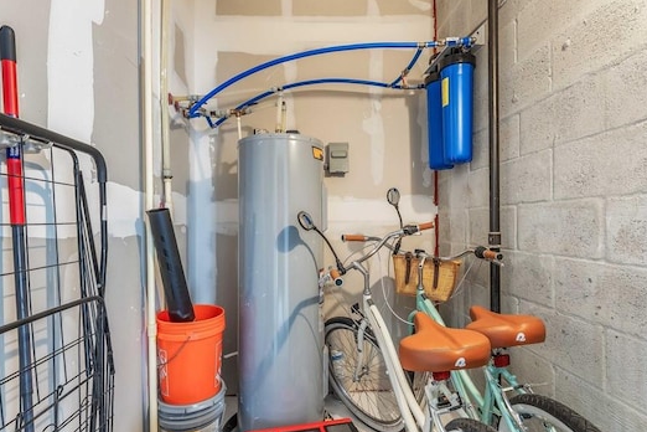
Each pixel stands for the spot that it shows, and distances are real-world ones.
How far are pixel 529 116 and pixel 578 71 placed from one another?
0.76ft

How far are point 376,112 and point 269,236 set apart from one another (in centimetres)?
111

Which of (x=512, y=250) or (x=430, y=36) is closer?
(x=512, y=250)

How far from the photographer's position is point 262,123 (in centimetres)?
201

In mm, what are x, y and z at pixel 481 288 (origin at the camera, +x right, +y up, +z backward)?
(779, -362, -1633)

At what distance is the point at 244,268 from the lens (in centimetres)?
149

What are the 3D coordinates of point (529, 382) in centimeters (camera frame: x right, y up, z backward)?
(82, -67, -131)

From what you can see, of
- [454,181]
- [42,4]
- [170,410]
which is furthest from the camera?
[454,181]

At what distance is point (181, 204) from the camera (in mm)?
1767

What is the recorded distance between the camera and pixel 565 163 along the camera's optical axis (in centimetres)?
118

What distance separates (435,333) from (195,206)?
4.95 ft

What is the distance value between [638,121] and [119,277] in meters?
1.71

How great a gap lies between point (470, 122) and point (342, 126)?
725mm

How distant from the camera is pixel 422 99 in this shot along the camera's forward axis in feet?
6.80

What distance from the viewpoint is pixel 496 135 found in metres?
1.49

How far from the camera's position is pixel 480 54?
166 centimetres

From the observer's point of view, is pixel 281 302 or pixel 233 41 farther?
pixel 233 41

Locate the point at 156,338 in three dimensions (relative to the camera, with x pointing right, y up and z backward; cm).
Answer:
(-66, -48, -126)

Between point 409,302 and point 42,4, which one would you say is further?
point 409,302

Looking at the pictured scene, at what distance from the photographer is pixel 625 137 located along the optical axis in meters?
0.97

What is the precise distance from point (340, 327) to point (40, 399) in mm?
1324

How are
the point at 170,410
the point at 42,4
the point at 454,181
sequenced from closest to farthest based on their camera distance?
the point at 42,4
the point at 170,410
the point at 454,181

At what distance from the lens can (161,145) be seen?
150 cm
